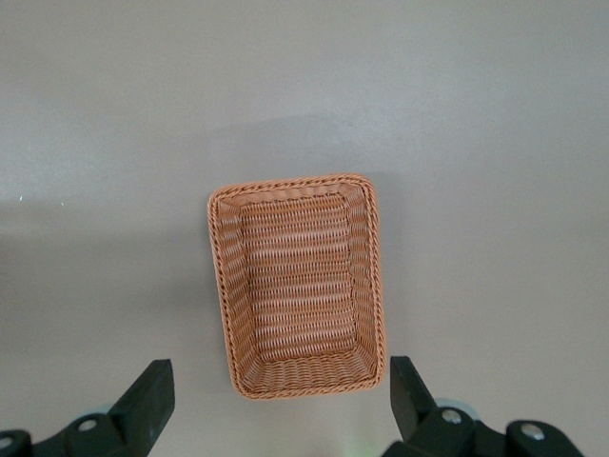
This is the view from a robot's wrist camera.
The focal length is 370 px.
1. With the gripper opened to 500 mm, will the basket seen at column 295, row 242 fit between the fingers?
yes
